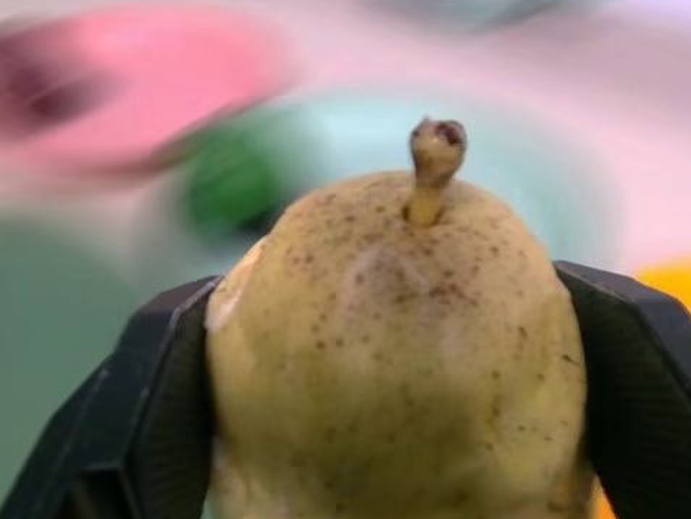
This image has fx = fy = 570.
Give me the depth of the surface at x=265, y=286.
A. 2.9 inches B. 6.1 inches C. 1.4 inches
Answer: A
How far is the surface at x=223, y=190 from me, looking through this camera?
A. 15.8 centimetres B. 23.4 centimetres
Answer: B
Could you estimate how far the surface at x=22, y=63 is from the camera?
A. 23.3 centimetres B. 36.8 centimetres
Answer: B
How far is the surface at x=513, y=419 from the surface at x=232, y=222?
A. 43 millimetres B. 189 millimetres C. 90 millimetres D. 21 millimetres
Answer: B
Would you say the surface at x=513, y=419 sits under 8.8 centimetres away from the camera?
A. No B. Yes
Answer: B
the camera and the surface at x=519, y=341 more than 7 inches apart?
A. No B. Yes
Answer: A
